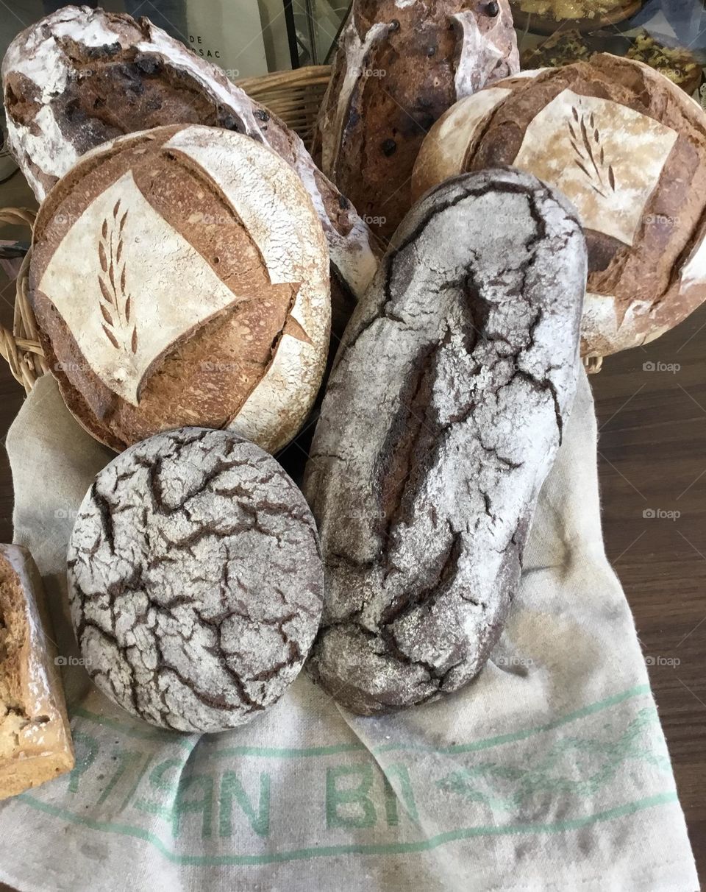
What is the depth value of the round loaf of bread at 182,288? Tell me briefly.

Its depth is about 0.658 meters.

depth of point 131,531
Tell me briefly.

Maybe 0.646 meters.

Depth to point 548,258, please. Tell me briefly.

Roughly 0.661 meters.

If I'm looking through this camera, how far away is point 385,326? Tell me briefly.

Its depth is about 0.687 meters.

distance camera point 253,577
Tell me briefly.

Maybe 0.619 meters.

